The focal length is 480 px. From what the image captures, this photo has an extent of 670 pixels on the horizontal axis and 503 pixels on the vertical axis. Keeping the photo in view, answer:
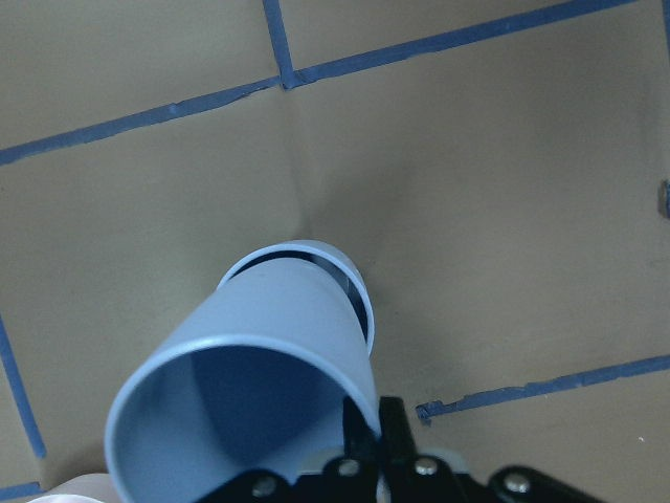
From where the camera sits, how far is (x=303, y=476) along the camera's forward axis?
113mm

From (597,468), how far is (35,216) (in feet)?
1.401

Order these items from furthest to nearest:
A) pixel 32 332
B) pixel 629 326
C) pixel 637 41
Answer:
pixel 32 332, pixel 629 326, pixel 637 41

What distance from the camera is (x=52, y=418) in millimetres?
351

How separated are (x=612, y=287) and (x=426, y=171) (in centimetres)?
14.5

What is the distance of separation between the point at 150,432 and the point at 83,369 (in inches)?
8.85

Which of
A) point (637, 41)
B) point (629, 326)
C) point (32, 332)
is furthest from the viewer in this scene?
point (32, 332)

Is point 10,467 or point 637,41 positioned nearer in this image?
point 637,41

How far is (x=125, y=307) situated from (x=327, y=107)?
0.643 ft

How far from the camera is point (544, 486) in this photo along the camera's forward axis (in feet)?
0.340

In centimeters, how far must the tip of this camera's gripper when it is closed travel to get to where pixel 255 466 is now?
5.7

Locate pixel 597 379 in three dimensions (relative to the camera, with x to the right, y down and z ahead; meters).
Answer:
(0.173, 0.089, 0.327)

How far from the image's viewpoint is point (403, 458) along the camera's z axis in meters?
0.121

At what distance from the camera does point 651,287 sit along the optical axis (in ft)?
1.042

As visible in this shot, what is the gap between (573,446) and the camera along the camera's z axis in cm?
33.4

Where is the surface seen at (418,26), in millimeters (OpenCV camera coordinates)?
(48, -139, 304)

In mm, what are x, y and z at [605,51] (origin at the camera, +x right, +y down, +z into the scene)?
(165, -123, 301)

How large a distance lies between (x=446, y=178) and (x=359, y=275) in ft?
0.278

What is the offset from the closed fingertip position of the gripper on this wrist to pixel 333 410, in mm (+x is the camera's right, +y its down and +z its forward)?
(-14, 7, 41)

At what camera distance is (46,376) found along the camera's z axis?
1.140ft

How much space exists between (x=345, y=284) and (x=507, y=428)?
0.160m

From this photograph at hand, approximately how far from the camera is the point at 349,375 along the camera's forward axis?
0.452ft

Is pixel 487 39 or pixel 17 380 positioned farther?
pixel 17 380

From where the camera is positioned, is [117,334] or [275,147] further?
[117,334]

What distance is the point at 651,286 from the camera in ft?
1.042

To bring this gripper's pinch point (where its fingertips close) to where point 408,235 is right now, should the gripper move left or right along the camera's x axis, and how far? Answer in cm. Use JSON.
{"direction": "right", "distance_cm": 3.4}

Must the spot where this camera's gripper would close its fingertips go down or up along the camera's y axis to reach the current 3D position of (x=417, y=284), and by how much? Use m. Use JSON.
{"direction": "up", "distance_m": 0.036}
